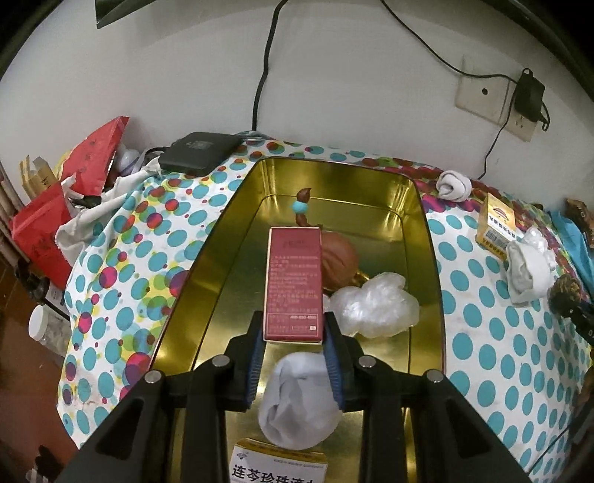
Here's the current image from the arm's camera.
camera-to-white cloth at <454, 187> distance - 218 mm
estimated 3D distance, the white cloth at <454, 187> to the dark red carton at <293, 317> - 255 mm
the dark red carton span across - 26 mm
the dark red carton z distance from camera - 99 mm
